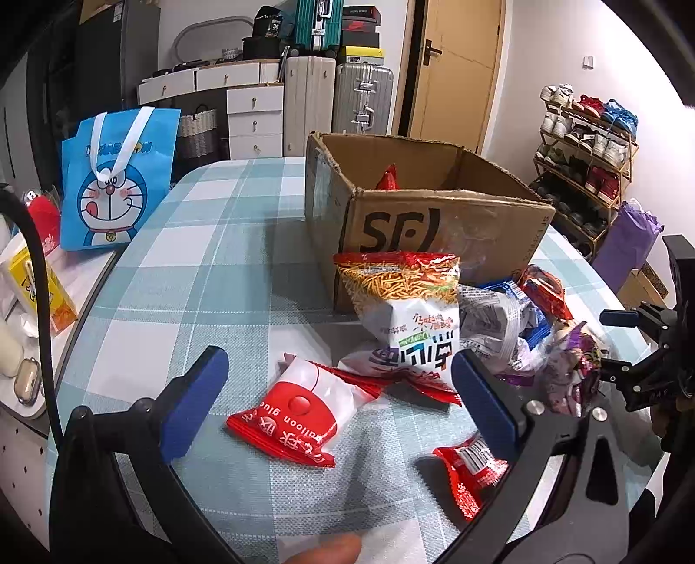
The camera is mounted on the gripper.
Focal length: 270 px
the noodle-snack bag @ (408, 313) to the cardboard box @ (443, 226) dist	65 mm.
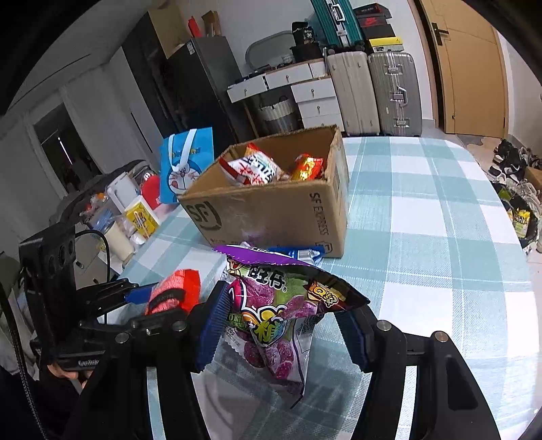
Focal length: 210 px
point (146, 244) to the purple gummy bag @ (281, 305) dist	451 mm.
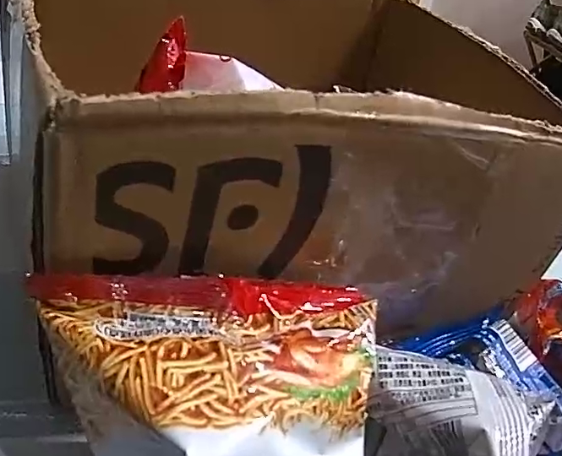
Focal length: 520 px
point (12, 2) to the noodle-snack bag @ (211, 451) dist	141 mm.
